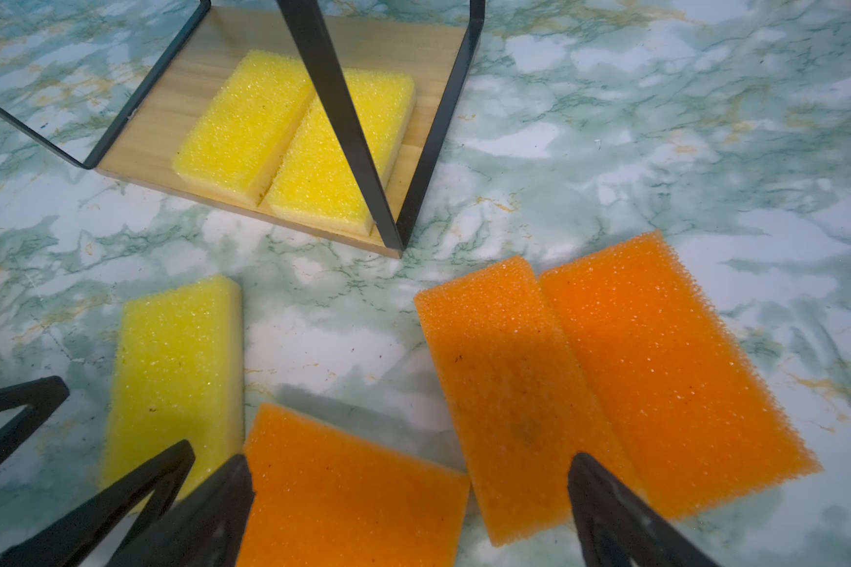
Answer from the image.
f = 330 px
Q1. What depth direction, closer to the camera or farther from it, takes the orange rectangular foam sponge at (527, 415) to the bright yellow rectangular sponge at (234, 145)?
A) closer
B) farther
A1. B

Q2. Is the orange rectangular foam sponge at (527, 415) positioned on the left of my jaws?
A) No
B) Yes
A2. A

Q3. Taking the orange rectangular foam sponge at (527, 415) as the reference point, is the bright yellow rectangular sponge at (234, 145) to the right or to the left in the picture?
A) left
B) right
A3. A

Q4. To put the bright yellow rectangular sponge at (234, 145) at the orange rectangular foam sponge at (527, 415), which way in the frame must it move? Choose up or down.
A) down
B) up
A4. A

